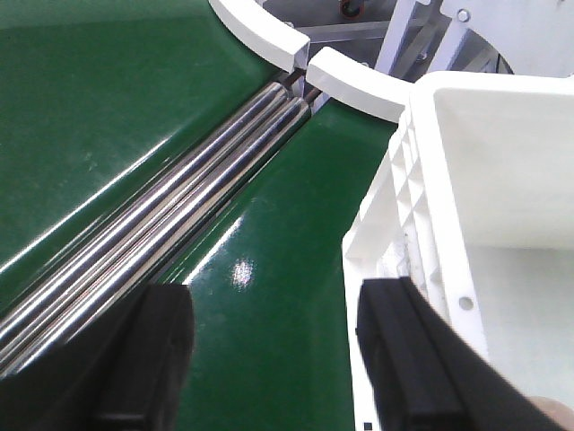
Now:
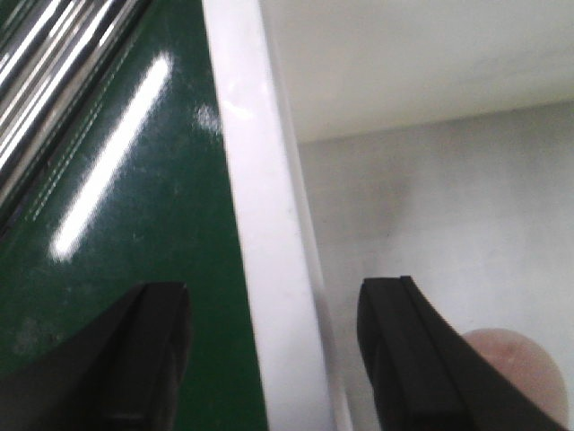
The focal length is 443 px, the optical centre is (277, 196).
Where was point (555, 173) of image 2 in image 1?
out of view
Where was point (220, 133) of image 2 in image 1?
[330, 228]
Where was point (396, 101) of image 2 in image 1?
[467, 218]
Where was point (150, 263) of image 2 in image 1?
[269, 309]
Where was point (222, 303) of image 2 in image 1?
[320, 351]
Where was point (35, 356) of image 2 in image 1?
hidden
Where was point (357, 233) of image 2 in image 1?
hidden
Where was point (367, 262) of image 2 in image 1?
hidden
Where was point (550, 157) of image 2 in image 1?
out of view
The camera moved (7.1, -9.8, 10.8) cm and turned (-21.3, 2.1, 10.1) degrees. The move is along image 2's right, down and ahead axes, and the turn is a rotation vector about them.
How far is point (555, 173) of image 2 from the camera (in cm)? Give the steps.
In image 1: out of view, so can't triangulate
Depth ≈ 33.2 cm
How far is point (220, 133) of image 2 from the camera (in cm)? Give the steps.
In image 1: (330, 228)
Lens distortion: small
Corrected for the turn = (330, 228) rotated by (21.3, -2.1, -10.1) degrees = (306, 51)
Parallax in x = 306 - 220 = 86 px
Pixels from centre = 306 - 277 = 29 px
Depth = (focal length · move right - pixels from centre · move ahead) / parallax = (443 · 7.1 - 29 · 10.8) / 86 = (3145.3 - 313.2) / 86 = 2832.1 / 86 = 32.9 cm
